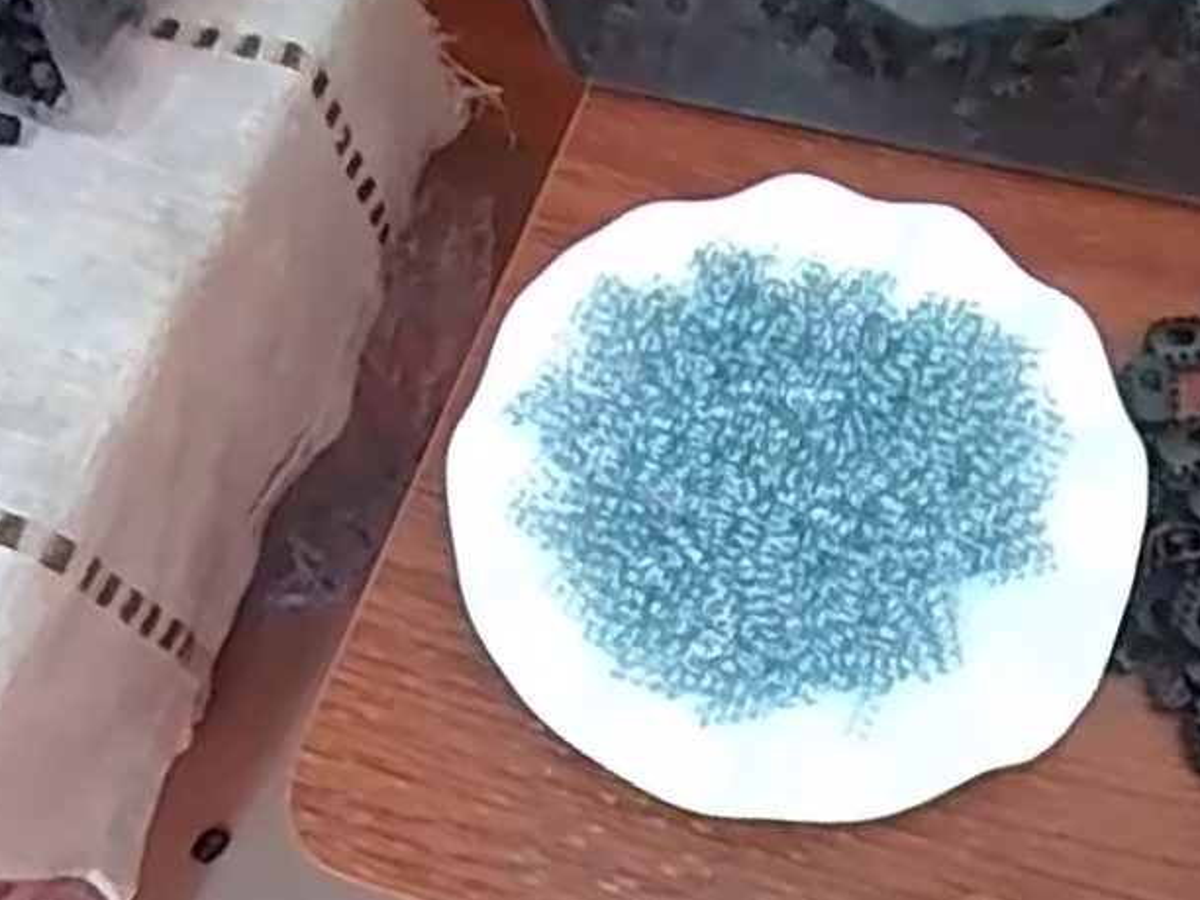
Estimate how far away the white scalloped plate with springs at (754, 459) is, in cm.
39.1
